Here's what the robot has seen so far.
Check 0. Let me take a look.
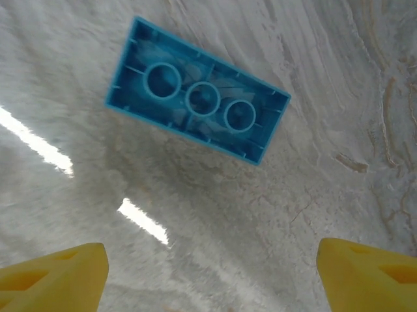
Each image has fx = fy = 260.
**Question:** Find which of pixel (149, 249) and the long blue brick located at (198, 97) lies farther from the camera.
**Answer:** pixel (149, 249)

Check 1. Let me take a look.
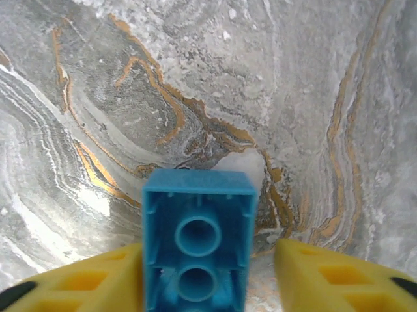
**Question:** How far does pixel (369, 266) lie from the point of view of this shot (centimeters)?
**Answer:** 6.8

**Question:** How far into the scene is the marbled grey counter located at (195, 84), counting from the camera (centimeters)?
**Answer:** 8.6

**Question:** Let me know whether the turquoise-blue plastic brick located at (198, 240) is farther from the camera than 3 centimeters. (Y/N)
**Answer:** Y.

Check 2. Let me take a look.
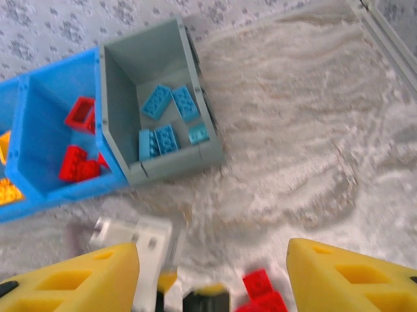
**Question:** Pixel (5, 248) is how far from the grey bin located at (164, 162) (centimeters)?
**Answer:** 34.6

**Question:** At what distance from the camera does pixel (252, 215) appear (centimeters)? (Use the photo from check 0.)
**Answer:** 13.8

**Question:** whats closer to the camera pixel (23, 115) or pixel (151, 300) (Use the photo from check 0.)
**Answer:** pixel (23, 115)

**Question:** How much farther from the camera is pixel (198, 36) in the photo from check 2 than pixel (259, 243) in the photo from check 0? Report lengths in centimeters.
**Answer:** 41.8

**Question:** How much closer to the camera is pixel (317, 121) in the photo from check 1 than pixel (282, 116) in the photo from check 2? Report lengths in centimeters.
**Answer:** 34.4

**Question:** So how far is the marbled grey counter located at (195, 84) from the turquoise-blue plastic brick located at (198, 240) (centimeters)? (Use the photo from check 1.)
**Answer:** 5.0

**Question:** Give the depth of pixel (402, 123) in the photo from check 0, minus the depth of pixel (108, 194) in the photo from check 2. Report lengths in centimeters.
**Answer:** -30.6

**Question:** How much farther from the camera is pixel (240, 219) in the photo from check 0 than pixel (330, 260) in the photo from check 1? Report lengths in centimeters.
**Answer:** 6.5

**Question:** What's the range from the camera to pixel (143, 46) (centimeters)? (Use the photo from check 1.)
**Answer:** 8.3

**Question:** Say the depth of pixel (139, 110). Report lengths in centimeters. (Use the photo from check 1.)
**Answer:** 8.7

